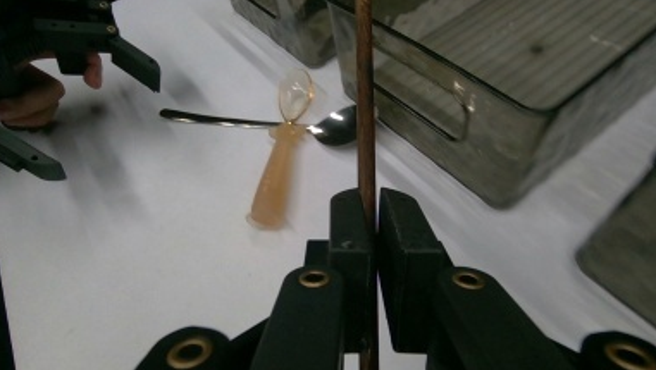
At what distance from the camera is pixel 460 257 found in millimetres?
196

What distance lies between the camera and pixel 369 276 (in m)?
0.074

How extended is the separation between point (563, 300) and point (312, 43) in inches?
9.35

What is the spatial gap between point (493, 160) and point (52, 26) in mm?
293

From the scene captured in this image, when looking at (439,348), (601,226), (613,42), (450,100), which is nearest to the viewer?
(439,348)

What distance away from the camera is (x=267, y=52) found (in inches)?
13.27

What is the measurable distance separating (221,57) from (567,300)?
1.058 ft

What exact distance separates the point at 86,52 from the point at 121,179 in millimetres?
94

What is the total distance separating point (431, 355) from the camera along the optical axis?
7.3 centimetres

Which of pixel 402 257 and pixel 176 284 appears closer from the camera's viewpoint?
pixel 402 257

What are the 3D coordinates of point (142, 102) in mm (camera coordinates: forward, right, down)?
(328, -162, -72)

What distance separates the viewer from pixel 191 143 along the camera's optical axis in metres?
0.286

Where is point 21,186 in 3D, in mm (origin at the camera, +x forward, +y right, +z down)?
(293, -240, 1)

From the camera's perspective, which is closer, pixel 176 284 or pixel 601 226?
pixel 601 226

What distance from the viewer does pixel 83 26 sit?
0.263 meters

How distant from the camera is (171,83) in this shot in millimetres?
337

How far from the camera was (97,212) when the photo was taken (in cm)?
26.3

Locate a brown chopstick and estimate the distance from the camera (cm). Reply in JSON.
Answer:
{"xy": [364, 88], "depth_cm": 11.7}
